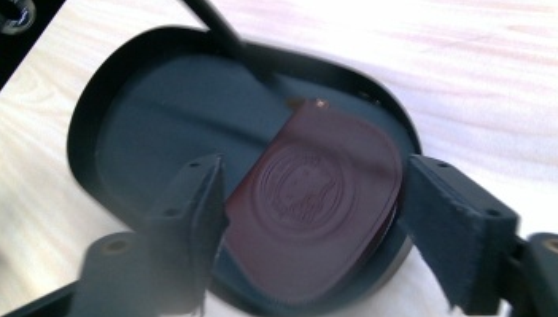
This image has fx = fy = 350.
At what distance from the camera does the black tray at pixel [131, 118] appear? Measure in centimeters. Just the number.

31.5

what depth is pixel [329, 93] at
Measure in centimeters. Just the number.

23.7

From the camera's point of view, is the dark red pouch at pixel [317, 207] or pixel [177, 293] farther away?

dark red pouch at pixel [317, 207]

